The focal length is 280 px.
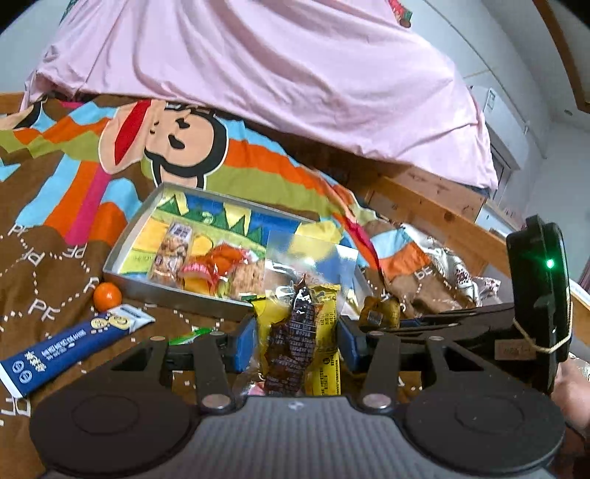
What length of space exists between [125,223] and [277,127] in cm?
49.1

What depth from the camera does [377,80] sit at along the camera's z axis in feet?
2.09

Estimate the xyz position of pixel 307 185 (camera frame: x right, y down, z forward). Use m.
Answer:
(0.027, -0.175, 0.659)

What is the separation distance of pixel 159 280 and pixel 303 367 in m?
0.22

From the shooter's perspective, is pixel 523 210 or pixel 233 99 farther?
pixel 523 210

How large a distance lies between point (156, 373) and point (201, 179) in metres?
0.50

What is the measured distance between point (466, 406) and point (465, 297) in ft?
1.36

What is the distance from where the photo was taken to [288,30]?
22.95 inches

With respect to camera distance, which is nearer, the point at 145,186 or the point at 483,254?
the point at 145,186

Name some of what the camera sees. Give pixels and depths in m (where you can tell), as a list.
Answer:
- yellow-and-clear snack packet (299,332)
- orange sweet (107,296): 0.236 m
- blue tube (74,343): 0.160 m

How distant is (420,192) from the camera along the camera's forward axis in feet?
2.25

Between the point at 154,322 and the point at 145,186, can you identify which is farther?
the point at 145,186

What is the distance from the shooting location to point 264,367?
143mm

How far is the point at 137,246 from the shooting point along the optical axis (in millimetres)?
340

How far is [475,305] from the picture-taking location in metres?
0.36

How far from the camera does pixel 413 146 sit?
0.71 meters

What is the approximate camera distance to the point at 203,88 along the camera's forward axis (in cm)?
59.5

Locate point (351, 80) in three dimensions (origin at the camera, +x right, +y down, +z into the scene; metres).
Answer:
(0.152, -0.484, 0.631)
